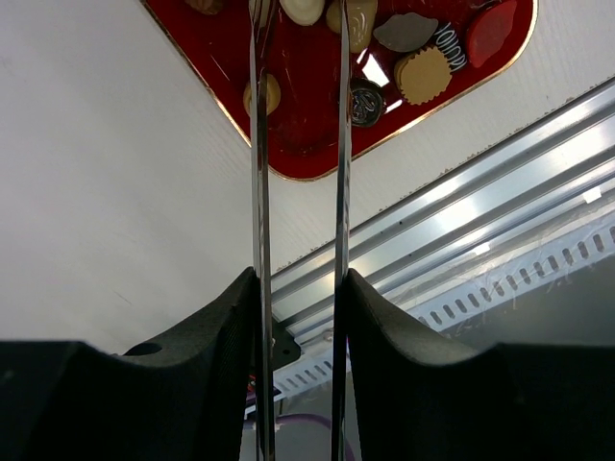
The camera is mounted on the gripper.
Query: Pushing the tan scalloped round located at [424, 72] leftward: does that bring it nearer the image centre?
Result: yes
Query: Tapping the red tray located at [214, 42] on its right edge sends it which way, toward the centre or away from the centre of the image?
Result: away from the centre
